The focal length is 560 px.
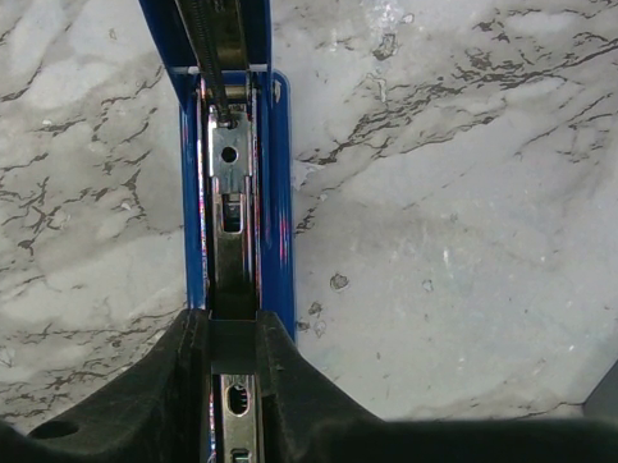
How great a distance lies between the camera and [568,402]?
194 mm

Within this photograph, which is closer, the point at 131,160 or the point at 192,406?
the point at 192,406

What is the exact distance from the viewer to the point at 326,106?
0.554 feet

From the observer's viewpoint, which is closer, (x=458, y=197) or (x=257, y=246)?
(x=257, y=246)

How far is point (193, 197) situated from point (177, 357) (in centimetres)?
7.0

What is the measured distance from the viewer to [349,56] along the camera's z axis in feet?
0.544

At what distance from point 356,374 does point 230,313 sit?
6.2cm

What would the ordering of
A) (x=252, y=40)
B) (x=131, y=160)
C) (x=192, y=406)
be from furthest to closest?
(x=131, y=160) > (x=252, y=40) > (x=192, y=406)

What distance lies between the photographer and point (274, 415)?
7.9cm

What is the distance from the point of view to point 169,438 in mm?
72

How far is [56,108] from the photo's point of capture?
16.5 cm

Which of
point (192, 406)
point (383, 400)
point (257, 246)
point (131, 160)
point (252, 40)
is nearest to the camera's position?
point (192, 406)

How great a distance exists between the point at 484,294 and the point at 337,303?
47mm

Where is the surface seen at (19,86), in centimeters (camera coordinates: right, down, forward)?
(-8.9, -4.5, 16.3)

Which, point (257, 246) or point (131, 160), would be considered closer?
point (257, 246)

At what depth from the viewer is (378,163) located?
6.82 inches

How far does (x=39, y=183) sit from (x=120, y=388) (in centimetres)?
10.7

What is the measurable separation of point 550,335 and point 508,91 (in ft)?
0.263

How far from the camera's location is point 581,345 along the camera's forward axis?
0.622 ft

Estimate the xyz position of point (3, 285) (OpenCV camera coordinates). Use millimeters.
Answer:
(-104, 18, 178)

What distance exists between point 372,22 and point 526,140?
5.8 centimetres

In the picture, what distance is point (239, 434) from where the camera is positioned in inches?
5.91

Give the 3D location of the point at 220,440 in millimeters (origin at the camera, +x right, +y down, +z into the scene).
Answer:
(-24, 57, 149)
